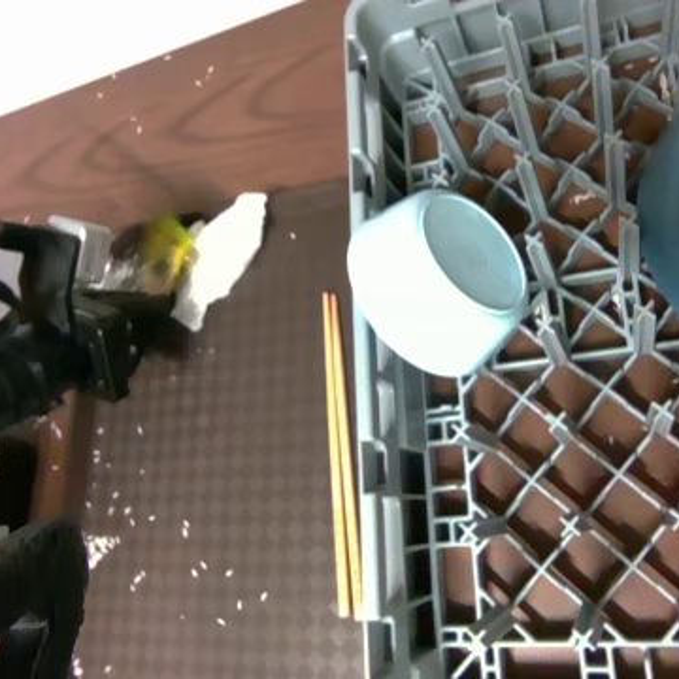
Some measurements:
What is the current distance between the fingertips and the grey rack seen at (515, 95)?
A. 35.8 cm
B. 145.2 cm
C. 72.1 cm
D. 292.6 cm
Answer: A
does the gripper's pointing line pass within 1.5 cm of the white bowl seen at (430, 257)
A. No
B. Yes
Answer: A
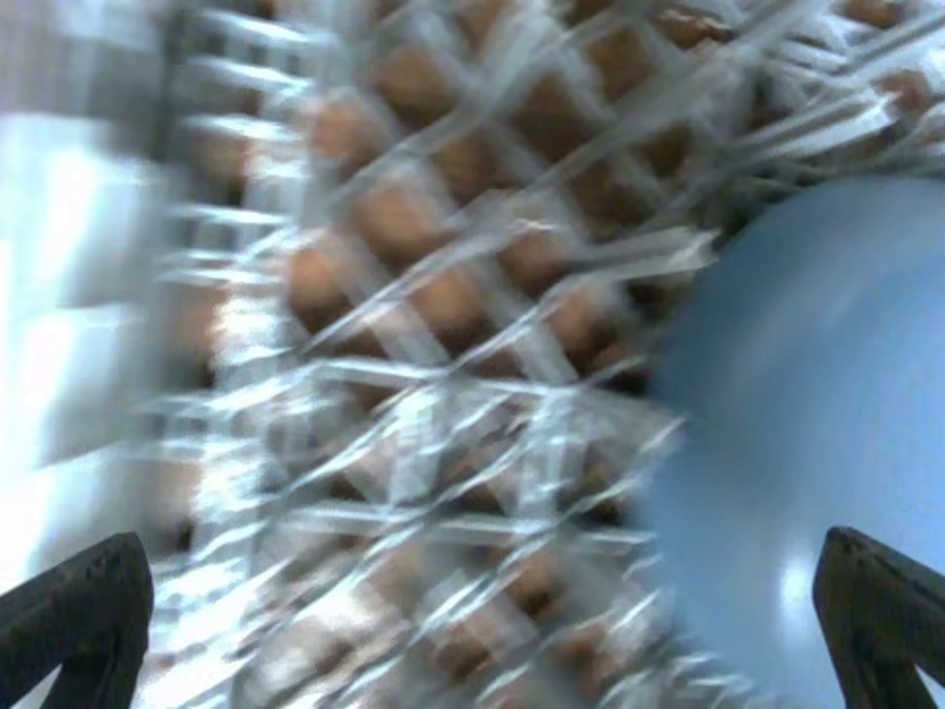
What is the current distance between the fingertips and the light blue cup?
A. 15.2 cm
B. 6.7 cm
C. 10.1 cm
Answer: A
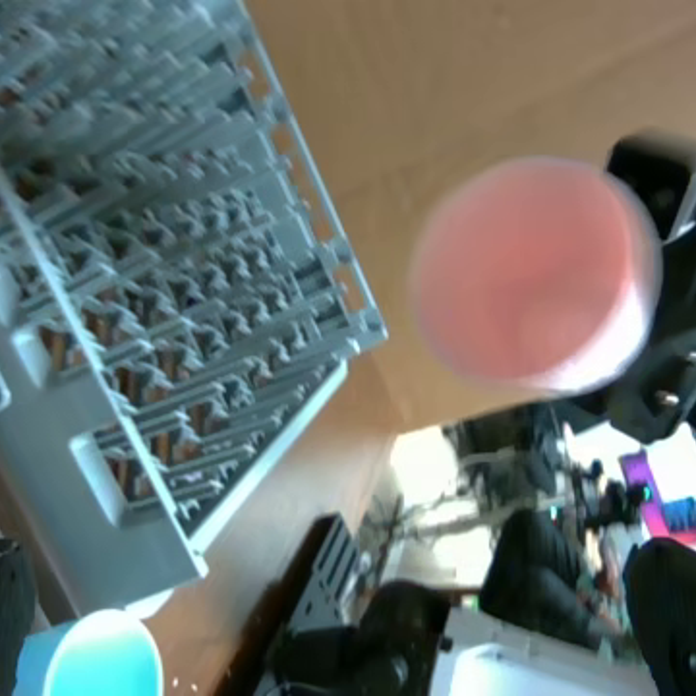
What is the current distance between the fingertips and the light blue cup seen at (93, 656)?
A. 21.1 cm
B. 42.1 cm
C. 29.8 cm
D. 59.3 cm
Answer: C
